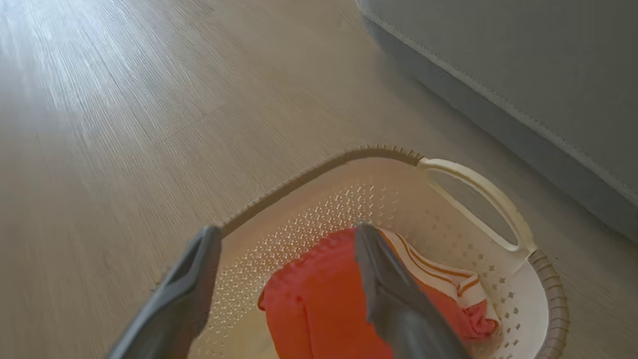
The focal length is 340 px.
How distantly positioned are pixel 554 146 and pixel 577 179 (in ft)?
0.14

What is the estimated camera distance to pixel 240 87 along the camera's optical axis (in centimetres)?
63.8

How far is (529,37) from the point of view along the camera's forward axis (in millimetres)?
324

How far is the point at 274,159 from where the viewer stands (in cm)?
53.4

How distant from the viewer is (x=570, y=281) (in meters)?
0.39

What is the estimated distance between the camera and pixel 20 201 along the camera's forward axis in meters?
0.54

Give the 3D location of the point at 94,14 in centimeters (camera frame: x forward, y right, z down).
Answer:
(86.8, -59.1, -43.7)

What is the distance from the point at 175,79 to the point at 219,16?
0.21 meters

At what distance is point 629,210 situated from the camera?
0.33 metres

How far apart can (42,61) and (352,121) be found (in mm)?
771

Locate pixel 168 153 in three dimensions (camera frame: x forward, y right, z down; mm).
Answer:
(565, -255, -45)

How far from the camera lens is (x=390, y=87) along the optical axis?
602 mm

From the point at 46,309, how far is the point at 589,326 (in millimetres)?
670

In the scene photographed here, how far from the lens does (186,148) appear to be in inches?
22.28

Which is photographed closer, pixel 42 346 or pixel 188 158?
pixel 42 346

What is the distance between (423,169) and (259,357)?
26.6 cm

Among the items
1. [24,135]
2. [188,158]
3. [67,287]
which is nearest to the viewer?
[67,287]

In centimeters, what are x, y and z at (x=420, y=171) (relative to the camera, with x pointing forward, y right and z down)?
(32.1, 9.2, -0.8)

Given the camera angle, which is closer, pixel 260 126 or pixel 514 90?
pixel 514 90

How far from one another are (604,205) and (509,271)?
0.16 m

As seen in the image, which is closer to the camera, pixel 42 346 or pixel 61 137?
pixel 42 346

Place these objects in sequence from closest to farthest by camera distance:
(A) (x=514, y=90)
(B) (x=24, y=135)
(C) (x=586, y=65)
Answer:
(C) (x=586, y=65), (A) (x=514, y=90), (B) (x=24, y=135)

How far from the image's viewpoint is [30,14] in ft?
3.04
